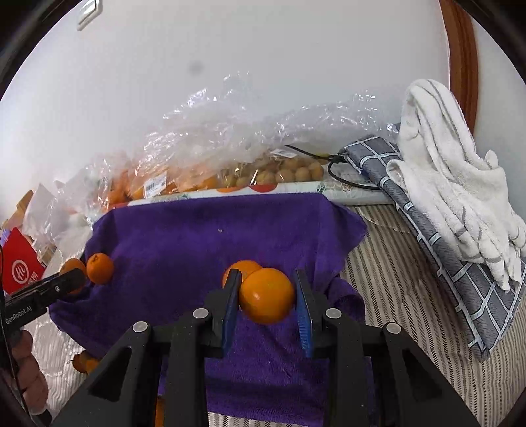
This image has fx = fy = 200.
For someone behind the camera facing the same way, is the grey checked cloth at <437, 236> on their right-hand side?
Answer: yes
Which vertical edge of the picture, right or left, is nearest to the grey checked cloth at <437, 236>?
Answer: right
